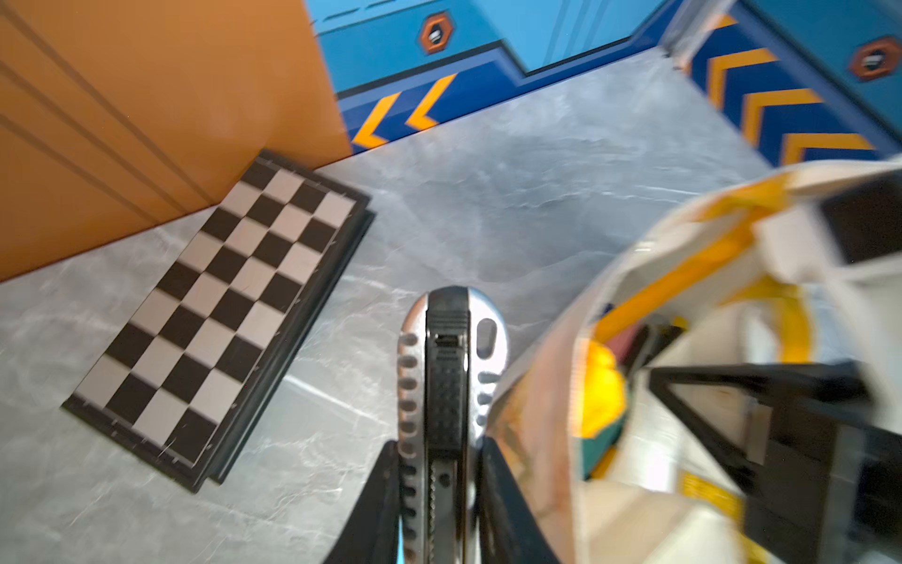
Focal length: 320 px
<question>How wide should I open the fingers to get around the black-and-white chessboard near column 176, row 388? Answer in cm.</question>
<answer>about 16.1 cm</answer>
